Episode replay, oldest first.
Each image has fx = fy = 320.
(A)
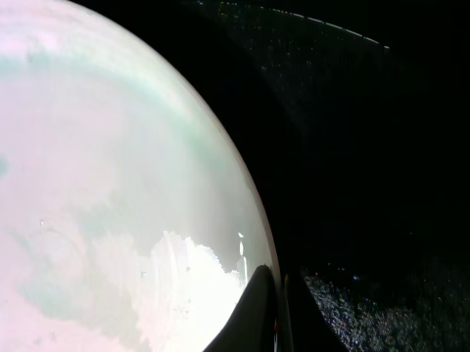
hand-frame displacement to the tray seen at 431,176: Right 1.9 inches, up 1.2 inches, forward 0.6 inches
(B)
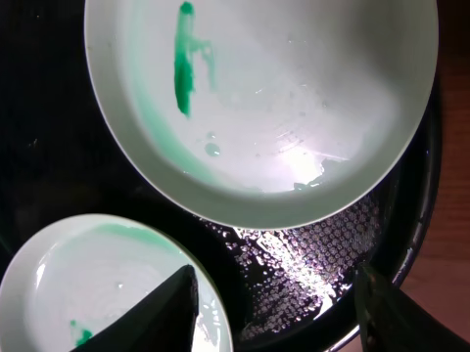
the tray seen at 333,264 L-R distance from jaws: Right 1.6 inches
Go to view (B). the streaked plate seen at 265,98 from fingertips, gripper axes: Left 0.2 inches, up 1.3 inches, forward 4.6 inches
